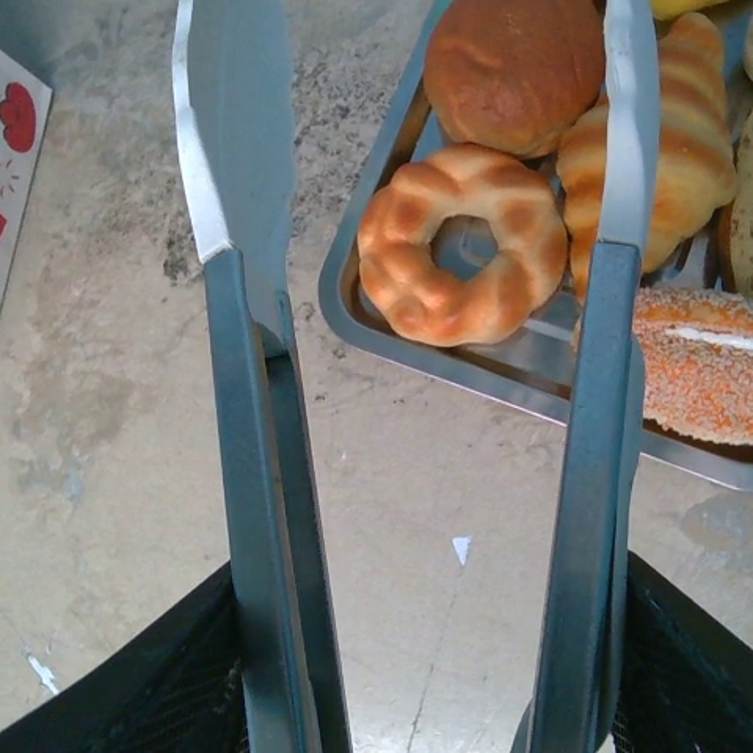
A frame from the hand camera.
In the frame, the tray at 523,372 relative to the sesame-crusted bun at 742,372 is on the left.
To reach the sesame-crusted bun at 742,372, the round bun at 440,309 would have to move horizontally in the image, toward the right.
